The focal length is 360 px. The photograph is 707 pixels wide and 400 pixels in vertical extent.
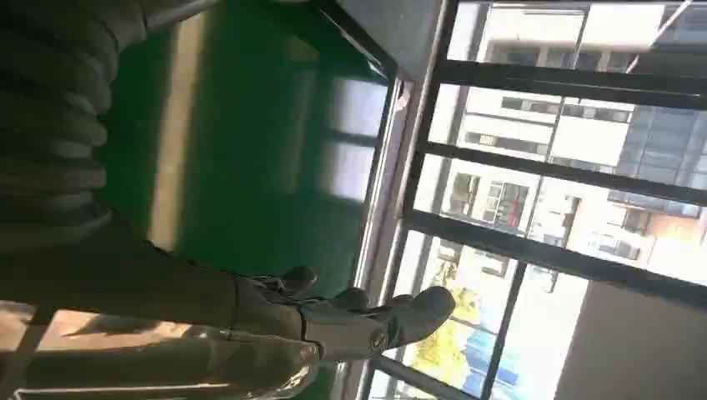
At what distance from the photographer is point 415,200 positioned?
8.520 feet

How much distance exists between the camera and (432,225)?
2462mm

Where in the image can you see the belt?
[251,167]

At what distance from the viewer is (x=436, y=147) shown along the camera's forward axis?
249.5 centimetres

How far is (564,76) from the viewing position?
207.9cm

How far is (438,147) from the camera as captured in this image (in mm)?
2492
